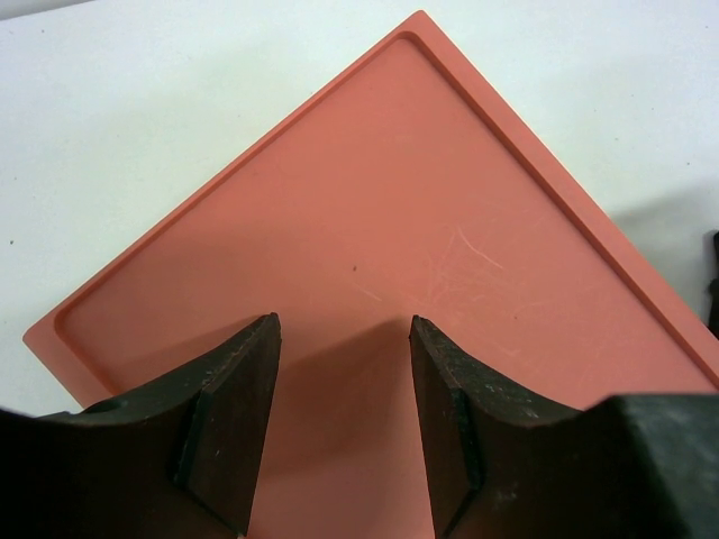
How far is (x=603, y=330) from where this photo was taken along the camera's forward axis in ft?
0.546

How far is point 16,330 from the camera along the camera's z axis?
0.910 feet

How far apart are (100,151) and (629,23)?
1.289 feet

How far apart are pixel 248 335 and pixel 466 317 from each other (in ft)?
0.262

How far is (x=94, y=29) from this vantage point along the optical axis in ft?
0.965

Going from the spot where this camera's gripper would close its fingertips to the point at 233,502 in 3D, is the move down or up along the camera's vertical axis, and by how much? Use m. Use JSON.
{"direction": "down", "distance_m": 0.036}

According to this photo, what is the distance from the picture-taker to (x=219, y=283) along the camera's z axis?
0.502 feet

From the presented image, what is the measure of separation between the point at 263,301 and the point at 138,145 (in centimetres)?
20.3

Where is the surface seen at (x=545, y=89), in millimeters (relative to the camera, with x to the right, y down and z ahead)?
(133, -132, 320)

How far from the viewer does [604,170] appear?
32.2 cm

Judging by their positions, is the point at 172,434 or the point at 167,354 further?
the point at 167,354

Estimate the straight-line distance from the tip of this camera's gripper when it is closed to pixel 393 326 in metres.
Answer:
0.020

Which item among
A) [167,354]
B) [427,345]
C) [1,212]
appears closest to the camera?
[427,345]

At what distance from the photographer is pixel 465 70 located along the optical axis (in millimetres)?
165

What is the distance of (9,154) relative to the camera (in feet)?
0.931

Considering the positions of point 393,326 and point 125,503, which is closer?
point 125,503

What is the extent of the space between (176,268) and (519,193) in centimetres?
12.8

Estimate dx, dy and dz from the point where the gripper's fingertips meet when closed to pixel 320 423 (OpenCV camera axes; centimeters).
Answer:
(-0.8, 3.5, 0.4)

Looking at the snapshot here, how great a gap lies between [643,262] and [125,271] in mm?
189

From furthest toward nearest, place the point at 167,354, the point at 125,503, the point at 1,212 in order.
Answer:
the point at 1,212, the point at 167,354, the point at 125,503

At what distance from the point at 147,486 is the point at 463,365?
6.5 centimetres

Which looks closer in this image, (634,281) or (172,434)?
(172,434)

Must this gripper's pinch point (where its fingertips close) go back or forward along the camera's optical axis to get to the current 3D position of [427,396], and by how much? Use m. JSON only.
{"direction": "back", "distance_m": 0.033}

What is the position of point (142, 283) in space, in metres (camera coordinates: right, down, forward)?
(-0.076, 0.005, 0.150)

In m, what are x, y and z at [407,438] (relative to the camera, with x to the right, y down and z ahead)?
(0.015, 0.060, 0.156)

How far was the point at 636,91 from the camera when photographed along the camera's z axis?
0.328 m

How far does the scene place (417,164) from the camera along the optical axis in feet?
0.535
